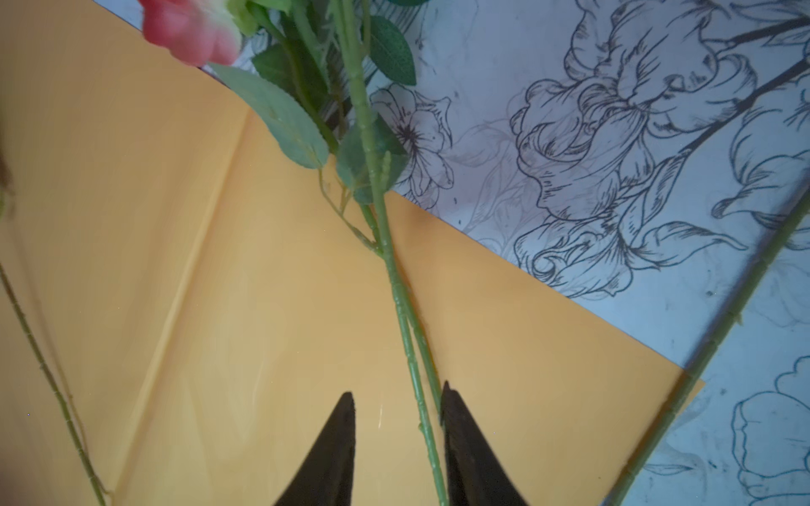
the paper at (592, 157) left/right of gripper = right
wrist frame vert delta from the tool axis to the paper at (592, 157) (mm; count down as positive) = -63
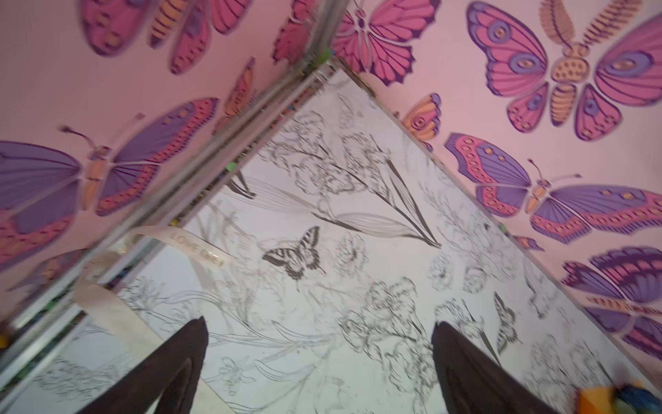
the cream ribbon at (102, 305) left/right of gripper = left
